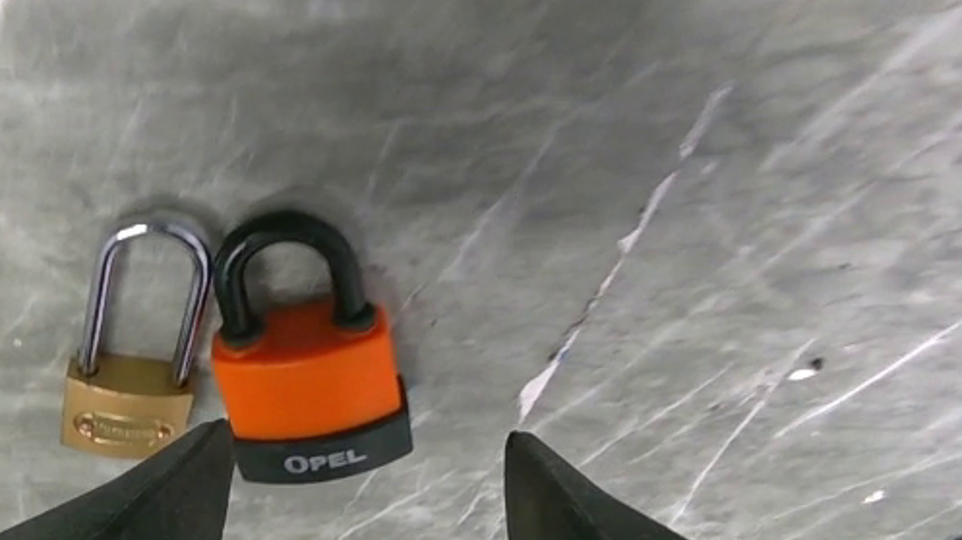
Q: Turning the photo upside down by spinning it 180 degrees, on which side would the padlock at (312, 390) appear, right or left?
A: right
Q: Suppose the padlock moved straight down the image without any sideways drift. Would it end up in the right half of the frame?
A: no
